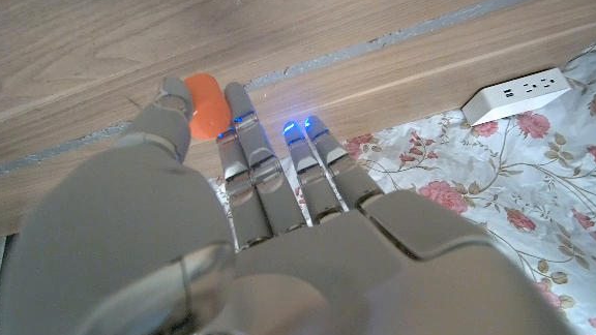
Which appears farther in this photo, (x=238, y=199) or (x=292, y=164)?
(x=292, y=164)

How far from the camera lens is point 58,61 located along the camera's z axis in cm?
21.1

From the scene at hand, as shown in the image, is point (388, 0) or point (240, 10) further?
point (388, 0)

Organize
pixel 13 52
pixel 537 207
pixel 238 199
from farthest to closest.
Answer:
pixel 537 207, pixel 13 52, pixel 238 199

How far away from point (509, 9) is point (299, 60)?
259 millimetres

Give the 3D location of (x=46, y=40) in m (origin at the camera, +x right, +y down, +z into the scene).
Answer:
(-0.219, -0.101, 0.192)

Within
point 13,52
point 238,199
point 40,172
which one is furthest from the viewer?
point 40,172

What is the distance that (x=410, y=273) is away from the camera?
0.185 ft

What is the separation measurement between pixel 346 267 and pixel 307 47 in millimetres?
257

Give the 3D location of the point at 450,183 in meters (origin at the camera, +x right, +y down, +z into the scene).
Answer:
(0.289, 0.028, 0.455)

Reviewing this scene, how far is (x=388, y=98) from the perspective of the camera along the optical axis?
0.414 m

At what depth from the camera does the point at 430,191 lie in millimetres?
445

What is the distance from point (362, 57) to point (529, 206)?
1.322 feet

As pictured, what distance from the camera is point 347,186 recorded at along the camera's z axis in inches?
4.43

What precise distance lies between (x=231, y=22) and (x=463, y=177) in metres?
0.476

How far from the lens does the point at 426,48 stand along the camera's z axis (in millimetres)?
320

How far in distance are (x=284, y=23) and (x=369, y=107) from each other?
0.790 feet

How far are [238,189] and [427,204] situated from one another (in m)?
0.081

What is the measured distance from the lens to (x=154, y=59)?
0.235 m

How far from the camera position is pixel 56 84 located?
231 mm

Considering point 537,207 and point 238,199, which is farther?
point 537,207

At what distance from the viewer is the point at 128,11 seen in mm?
189

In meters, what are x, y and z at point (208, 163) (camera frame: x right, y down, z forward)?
(-0.191, -0.007, 0.483)
